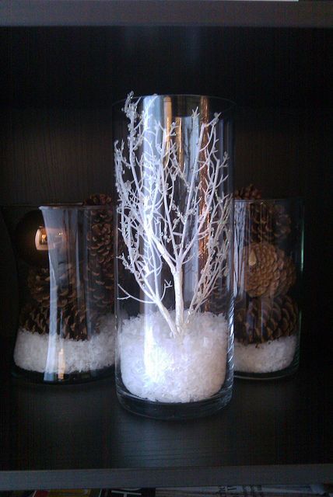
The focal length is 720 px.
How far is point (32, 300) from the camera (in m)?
0.771
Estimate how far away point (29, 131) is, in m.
0.907
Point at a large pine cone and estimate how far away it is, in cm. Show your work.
Position in the image: (100, 254)
Edges: (100, 193), (100, 310)
Apparent size = 310 - 193 = 117 px
Actual size ≈ 12.5 cm
Distance = focal length * actual size / apparent size = 720 * 12.5 / 117 = 76.9 cm
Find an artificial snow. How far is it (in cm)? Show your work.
Position in the image: (173, 357)
Edges: (120, 359), (226, 356)
Apparent size = sqrt((226 - 120)^2 + (359 - 356)^2) = 106 px
Actual size ≈ 10.0 cm
Distance = focal length * actual size / apparent size = 720 * 10.0 / 106 = 67.9 cm
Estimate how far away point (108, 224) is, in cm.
76.5
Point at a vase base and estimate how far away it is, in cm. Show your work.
Position in the image: (174, 407)
Edges: (123, 407), (226, 405)
Apparent size = sqrt((226 - 123)^2 + (407 - 405)^2) = 103 px
Actual size ≈ 9.7 cm
Distance = focal length * actual size / apparent size = 720 * 9.7 / 103 = 67.8 cm
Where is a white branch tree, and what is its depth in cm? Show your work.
Position in the image: (163, 210)
Edges: (152, 100), (182, 331)
Apparent size = sqrt((182 - 152)^2 + (331 - 100)^2) = 233 px
Actual size ≈ 22.0 cm
Distance = focal length * actual size / apparent size = 720 * 22.0 / 233 = 68.0 cm
